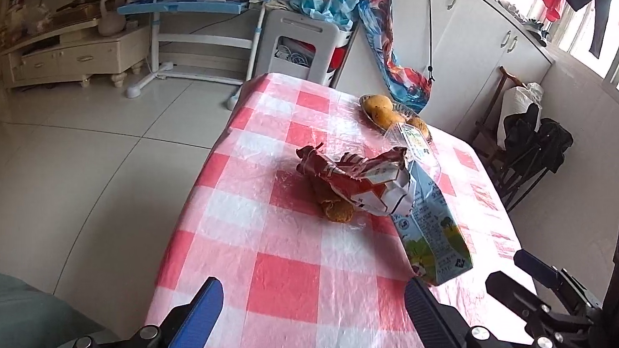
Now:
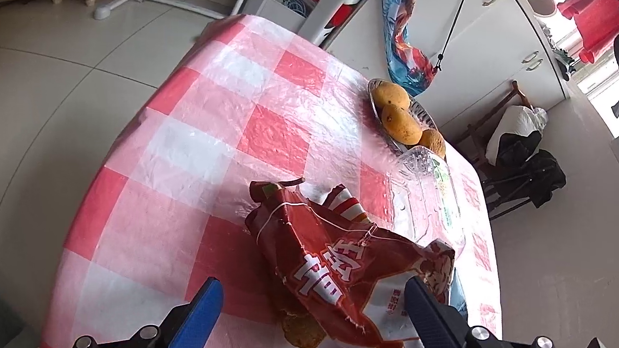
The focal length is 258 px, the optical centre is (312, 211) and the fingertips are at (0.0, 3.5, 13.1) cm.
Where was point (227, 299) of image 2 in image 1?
[292, 204]
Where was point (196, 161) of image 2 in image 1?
[265, 148]
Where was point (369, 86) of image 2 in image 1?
[360, 101]
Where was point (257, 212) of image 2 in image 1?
[301, 162]
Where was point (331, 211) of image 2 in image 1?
[344, 162]
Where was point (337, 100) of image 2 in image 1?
[340, 114]
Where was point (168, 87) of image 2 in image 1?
[238, 117]
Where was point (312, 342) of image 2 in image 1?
[344, 221]
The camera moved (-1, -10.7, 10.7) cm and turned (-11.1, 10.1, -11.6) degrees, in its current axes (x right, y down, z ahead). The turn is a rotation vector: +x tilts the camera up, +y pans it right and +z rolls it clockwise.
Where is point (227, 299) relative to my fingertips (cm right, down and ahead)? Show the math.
Match in image 1: (292, 204)
Lens distortion: small
Corrected for the turn = (292, 204) rotated by (11.1, -10.1, 11.6) degrees = (251, 143)
Shift in y = 143 - 299 = -156 px
Pixels from centre = 143 - 211 = -68 px
Depth = (focal length · move down - pixels from centre · move ahead) / shift = (258 · (-10.7) - (-68) · 10.7) / (-156) = (-2760.6 - (-727.6)) / (-156) = -2033 / (-156) = 13.0 cm
Right of the camera ≈ -4.7 cm
Down from the camera ≈ 4.8 cm
Offset = (right, down, depth) - fingertips = (-4.7, 4.8, 13.0) - (0.0, 3.5, 13.1) = (-4.7, 1.3, -0.1) cm
Would closing now pinch that exact spot? maybe
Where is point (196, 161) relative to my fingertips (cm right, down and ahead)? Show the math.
Match in image 1: (265, 148)
Lens distortion: small
Corrected for the turn = (265, 148) rotated by (11.1, -10.1, 11.6) degrees = (232, 73)
Shift in y = 73 - 161 = -88 px
Pixels from centre = 73 - 211 = -138 px
Depth = (focal length · move down - pixels from centre · move ahead) / shift = (258 · (-10.7) - (-138) · 10.7) / (-88) = (-2760.6 - (-1476.6)) / (-88) = -1284 / (-88) = 14.6 cm
Right of the camera ≈ -7.2 cm
Down from the camera ≈ -3.1 cm
Offset = (right, down, depth) - fingertips = (-7.2, -3.1, 14.6) - (0.0, 3.5, 13.1) = (-7.2, -6.6, 1.5) cm
Would closing now pinch that exact spot? no
